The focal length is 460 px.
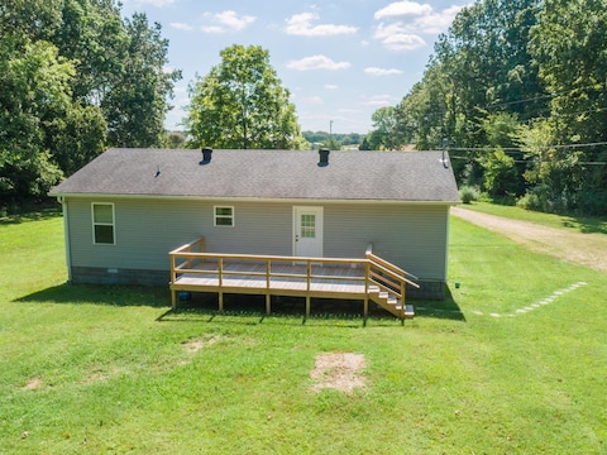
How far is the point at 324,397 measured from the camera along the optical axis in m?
7.19

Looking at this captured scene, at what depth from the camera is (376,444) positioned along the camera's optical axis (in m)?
6.08

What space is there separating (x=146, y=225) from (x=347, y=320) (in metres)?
6.73

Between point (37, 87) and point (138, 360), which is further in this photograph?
point (37, 87)

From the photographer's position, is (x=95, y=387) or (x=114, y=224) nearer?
(x=95, y=387)

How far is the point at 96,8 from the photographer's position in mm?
38158

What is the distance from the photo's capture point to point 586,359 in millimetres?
8766

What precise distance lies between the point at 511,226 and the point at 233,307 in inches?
751

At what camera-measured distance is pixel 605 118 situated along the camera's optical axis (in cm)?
2919

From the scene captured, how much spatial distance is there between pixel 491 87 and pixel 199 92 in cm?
2921

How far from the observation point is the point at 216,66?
3691 centimetres

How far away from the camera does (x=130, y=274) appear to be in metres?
14.0

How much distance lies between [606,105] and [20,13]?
37715 mm

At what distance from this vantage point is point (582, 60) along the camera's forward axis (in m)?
28.7

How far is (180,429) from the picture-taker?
639 centimetres

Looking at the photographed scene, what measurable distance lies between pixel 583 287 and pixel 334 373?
9.98 meters

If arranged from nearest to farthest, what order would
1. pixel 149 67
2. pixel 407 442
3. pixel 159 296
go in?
pixel 407 442
pixel 159 296
pixel 149 67

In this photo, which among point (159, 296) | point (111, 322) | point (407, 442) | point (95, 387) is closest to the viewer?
point (407, 442)

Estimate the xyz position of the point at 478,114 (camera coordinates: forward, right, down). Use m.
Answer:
(48.82, 18.41, -11.89)

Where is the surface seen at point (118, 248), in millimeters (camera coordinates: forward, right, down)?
(13952, -5571, 630)

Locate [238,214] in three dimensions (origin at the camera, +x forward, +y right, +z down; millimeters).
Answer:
(13390, -1881, -380)

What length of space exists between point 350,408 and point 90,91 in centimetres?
3762

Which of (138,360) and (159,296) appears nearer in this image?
(138,360)
